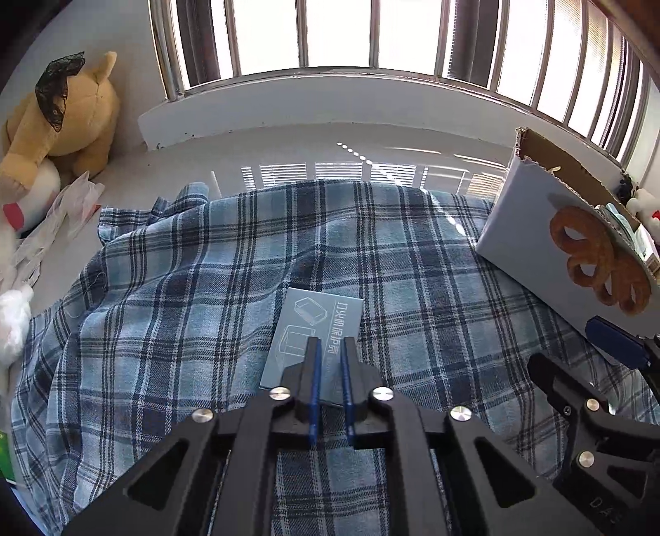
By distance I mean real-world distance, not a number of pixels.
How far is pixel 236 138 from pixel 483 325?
0.416m

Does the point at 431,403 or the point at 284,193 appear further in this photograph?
the point at 284,193

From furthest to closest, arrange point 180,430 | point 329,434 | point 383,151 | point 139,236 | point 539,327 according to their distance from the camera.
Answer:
point 383,151, point 139,236, point 539,327, point 329,434, point 180,430

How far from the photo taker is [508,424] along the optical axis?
111 mm

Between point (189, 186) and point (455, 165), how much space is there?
328mm

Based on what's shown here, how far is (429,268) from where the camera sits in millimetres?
184

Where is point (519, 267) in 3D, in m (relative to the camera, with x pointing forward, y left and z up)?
(0.162, -0.152, 0.009)

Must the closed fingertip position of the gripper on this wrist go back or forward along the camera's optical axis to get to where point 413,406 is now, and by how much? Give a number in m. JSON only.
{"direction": "back", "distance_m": 0.061}

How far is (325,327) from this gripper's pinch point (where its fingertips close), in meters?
0.011

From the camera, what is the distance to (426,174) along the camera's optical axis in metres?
0.269

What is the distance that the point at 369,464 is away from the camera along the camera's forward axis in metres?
0.109

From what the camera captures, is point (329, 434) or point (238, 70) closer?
point (329, 434)

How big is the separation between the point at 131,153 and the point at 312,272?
567 millimetres

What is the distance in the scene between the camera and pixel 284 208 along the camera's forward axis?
0.210 m

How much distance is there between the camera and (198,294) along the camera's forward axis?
16.8 centimetres

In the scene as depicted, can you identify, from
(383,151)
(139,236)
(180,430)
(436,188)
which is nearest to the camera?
(180,430)

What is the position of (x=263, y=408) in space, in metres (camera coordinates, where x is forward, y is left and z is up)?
(0.068, 0.020, -0.039)

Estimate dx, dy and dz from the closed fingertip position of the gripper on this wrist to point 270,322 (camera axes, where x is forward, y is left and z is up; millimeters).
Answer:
(19, 36, 8)

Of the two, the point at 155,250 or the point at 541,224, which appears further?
the point at 155,250

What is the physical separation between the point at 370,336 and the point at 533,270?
0.466 feet

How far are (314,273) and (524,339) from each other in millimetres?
168

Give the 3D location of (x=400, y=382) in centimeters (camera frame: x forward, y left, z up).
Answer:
(13.6, -4.2, -6.1)

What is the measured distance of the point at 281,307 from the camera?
0.154 m

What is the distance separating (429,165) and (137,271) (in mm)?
342

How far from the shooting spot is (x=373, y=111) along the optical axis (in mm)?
348

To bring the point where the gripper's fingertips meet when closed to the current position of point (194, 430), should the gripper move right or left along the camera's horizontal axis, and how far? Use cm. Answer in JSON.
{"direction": "left", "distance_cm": 3.8}

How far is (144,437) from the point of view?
10.2 cm
